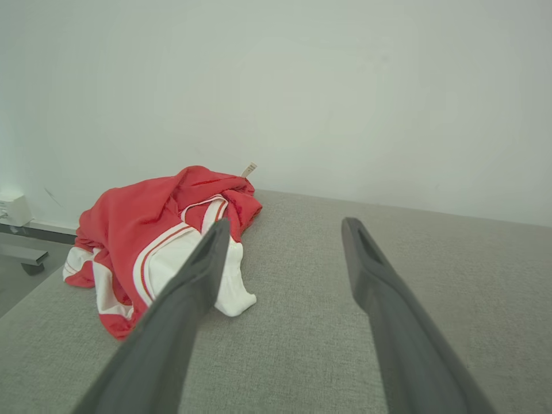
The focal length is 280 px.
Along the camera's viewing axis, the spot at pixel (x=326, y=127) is 24 inches out.
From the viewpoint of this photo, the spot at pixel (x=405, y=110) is 22 inches away.
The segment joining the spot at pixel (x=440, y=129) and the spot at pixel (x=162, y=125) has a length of 24 inches.
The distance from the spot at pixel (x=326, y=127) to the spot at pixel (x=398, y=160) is 7 inches.
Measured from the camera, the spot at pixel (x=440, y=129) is 22 inches away.
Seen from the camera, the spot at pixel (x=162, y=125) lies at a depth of 26 inches.
